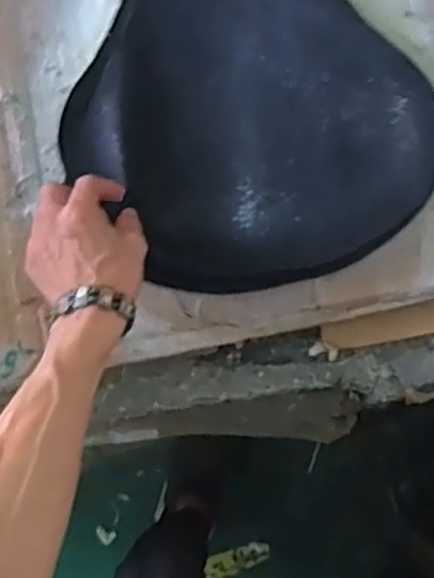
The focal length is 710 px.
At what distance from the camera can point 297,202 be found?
647mm

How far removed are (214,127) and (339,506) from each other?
95.2 cm

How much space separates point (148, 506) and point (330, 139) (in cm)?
94.1

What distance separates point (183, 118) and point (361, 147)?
0.168 m

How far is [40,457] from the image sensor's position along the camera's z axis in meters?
0.449

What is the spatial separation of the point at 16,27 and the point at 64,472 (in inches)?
17.01

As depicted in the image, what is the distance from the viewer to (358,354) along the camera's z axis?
700 millimetres

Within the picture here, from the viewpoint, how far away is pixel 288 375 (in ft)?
2.325

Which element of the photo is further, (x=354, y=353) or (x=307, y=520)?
(x=307, y=520)

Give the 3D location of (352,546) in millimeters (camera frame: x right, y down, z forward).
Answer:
(253, 477, 1364)

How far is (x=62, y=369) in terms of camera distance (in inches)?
19.20

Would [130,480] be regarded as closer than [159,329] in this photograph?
No

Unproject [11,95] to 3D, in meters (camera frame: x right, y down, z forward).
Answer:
(-0.196, -0.184, 0.669)

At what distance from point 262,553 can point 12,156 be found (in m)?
0.974

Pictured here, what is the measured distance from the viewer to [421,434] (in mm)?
1362

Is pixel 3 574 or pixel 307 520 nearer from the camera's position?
pixel 3 574

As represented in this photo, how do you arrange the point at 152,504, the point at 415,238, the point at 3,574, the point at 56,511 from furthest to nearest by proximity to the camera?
the point at 152,504 > the point at 415,238 > the point at 56,511 > the point at 3,574

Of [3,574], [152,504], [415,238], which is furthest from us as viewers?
[152,504]

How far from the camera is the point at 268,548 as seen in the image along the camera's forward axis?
136.9 cm

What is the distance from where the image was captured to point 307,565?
53.81 inches

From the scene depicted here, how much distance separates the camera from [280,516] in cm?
138.6

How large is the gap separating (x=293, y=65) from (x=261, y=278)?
200 mm

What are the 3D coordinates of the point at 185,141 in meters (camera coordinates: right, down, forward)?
(-0.029, -0.136, 0.644)
